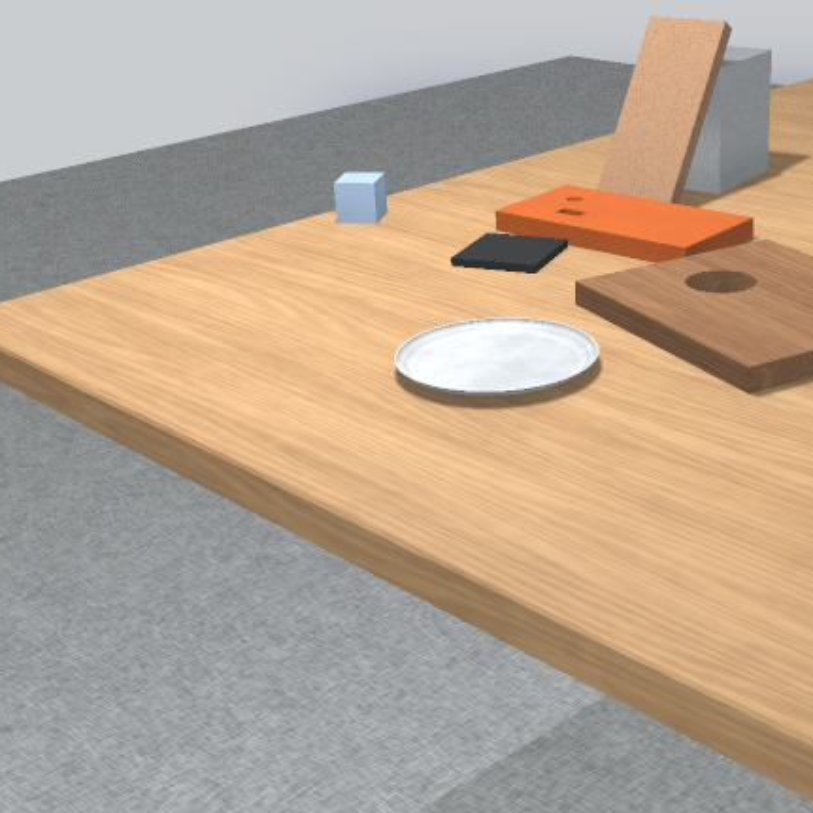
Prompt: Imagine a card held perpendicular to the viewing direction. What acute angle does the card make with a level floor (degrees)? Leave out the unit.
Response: 67

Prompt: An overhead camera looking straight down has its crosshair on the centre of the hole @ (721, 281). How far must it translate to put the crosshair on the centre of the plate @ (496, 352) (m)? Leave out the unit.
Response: 0.19

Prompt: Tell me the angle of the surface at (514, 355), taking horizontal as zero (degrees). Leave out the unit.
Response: 0

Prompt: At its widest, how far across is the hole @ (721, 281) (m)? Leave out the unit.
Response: 0.05

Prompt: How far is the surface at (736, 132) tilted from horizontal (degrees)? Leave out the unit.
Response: 90

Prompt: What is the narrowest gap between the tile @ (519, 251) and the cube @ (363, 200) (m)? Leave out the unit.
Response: 0.12

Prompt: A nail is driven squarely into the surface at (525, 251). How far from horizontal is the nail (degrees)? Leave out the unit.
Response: 90

